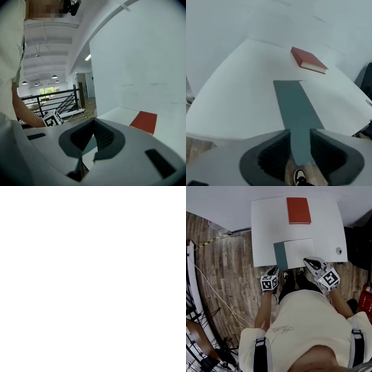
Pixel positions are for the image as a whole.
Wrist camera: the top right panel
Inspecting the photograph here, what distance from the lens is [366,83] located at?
73.0cm

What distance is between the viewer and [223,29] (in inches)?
18.30

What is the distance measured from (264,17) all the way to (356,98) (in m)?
0.695

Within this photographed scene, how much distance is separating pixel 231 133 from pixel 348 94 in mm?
457

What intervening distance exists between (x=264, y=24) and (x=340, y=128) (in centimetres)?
64.3

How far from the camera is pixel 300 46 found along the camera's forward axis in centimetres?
57.9

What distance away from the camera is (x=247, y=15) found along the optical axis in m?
0.427

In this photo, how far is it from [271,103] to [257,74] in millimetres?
115

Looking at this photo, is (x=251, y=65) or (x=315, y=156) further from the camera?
(x=251, y=65)

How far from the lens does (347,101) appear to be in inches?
10.73

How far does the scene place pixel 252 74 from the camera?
0.257 m

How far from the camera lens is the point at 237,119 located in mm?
150

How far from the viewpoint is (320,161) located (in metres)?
0.078

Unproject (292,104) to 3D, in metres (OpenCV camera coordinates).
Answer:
(0.029, 0.026, 0.204)

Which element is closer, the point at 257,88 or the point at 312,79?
the point at 257,88

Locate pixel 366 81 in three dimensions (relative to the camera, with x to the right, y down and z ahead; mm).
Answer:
(1016, -128, 720)

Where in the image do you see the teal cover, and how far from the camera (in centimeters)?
[294, 104], 20.5 centimeters

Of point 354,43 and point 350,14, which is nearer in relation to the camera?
point 350,14
